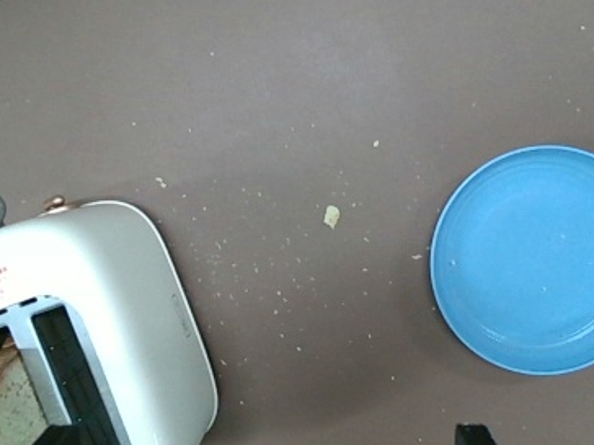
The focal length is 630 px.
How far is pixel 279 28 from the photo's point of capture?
1.805ft

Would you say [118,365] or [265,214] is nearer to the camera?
[118,365]

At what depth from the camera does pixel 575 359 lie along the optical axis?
21.70 inches

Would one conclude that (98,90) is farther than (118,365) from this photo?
Yes

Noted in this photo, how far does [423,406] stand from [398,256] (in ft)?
0.458

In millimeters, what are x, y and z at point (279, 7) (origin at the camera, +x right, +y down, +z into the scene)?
(-15, -189, 548)

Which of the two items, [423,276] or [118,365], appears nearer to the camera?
[118,365]

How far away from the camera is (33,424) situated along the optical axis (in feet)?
1.356

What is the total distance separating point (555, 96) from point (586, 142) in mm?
49

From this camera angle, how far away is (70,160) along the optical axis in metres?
0.571

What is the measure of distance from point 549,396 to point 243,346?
28.0 centimetres

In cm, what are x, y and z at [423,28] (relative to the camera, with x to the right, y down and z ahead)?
(11.1, -17.0, 54.4)

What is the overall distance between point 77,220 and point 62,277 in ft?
0.154

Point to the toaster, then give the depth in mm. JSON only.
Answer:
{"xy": [136, 321], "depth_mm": 440}

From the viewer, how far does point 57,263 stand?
1.364 feet

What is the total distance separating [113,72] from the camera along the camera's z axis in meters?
0.561

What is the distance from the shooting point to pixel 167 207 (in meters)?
0.571

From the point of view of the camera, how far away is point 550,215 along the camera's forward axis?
54.9 cm
